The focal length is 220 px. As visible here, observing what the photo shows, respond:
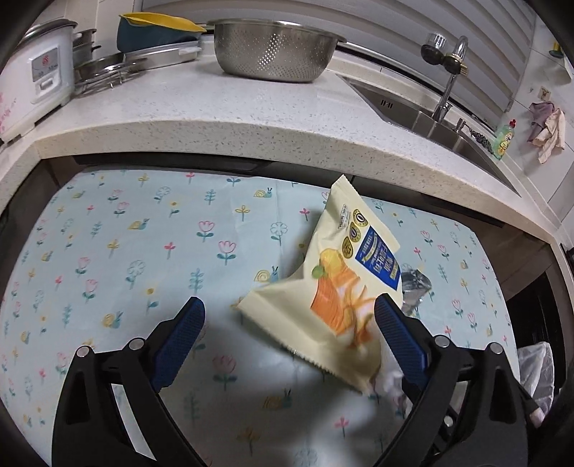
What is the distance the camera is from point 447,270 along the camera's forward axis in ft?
0.69

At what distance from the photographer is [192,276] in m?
0.16

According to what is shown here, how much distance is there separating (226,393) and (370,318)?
0.348 ft

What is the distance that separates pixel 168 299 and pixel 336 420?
0.15 meters

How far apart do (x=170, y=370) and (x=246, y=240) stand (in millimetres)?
135

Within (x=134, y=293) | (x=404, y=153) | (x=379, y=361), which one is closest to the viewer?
(x=379, y=361)

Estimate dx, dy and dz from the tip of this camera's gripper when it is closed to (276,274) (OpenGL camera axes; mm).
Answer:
(-9, 2, -45)

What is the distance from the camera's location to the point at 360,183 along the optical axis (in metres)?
0.26

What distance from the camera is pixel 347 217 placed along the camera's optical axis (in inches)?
6.38

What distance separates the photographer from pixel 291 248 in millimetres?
194

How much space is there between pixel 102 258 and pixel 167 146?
5.30 inches

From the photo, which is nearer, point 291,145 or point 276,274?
point 276,274

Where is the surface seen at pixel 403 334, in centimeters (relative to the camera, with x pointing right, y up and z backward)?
(4.9, -4.3, -7.7)

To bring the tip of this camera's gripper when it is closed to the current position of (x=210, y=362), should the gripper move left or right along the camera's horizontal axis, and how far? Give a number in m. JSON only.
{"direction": "left", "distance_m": 0.051}

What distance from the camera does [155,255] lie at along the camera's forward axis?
0.17 metres

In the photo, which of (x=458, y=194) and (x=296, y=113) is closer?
(x=296, y=113)

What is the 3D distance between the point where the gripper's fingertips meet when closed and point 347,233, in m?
0.06

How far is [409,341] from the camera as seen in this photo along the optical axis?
0.07 metres

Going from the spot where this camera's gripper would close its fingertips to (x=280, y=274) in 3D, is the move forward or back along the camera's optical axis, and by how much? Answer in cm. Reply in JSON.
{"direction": "forward", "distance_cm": 4.5}

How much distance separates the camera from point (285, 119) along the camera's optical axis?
21.1 cm

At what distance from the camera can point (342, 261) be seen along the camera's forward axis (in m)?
0.14

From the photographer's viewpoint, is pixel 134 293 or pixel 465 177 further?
pixel 465 177

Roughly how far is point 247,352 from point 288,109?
9.80 inches

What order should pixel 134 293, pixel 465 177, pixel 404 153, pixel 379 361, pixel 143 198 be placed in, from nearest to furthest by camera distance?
pixel 379 361
pixel 134 293
pixel 143 198
pixel 404 153
pixel 465 177

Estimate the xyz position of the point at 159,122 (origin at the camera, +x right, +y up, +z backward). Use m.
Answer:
(-0.132, 0.114, -0.179)

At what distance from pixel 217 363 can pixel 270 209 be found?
0.15m

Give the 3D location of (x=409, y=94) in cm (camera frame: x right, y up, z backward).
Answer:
(44.8, 51.2, -60.7)
